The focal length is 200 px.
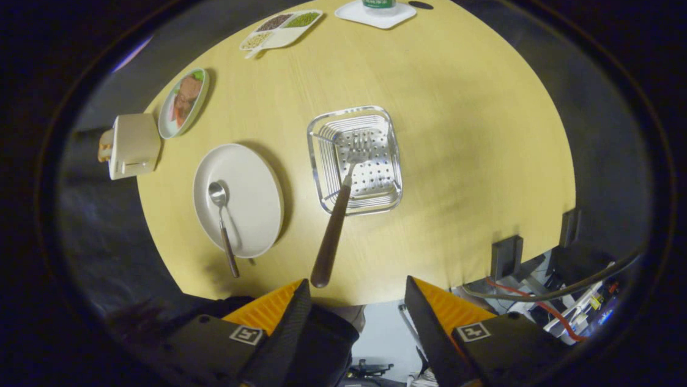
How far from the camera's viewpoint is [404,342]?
98.2 centimetres

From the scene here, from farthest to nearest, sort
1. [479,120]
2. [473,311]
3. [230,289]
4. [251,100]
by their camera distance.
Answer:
[230,289] → [251,100] → [479,120] → [473,311]

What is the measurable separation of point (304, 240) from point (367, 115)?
0.781 feet

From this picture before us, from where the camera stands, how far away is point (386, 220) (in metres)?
0.282

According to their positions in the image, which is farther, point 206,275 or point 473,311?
point 206,275

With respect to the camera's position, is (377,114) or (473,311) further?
(377,114)

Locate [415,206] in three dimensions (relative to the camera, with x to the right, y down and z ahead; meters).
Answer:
(0.101, 0.019, 0.272)

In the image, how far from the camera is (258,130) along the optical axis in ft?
0.992

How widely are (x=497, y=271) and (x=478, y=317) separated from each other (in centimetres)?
26.0

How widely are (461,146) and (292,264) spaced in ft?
1.146

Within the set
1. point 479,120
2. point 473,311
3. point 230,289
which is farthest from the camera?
point 230,289

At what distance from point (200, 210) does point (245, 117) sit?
0.215 m

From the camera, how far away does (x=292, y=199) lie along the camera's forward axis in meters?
0.305

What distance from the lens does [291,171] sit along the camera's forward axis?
0.982 ft

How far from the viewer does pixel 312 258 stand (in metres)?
0.313

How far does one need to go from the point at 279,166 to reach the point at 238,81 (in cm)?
24.2

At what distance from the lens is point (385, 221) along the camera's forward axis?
0.282 meters

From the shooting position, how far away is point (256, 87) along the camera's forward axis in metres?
0.293

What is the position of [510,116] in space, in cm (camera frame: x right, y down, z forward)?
(27.4, -16.0, 22.5)

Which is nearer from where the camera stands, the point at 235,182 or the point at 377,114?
the point at 377,114

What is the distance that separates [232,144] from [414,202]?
11.75 inches

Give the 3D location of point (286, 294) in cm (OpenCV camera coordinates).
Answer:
(-3.9, 7.4, 11.2)

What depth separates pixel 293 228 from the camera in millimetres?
311
